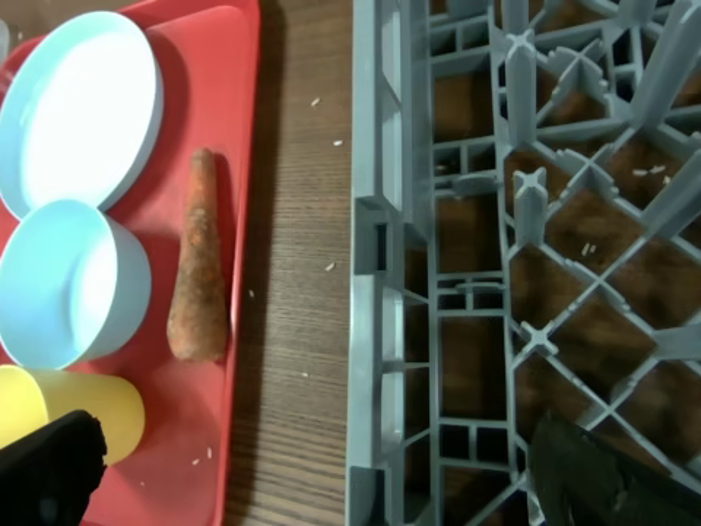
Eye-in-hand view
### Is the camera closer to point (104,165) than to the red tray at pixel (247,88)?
no

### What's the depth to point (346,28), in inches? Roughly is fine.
Depth: 12 in.

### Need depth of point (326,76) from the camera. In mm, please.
It's about 312 mm away.

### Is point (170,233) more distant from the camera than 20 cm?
yes

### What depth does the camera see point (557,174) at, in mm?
249 mm.

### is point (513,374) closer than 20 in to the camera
yes

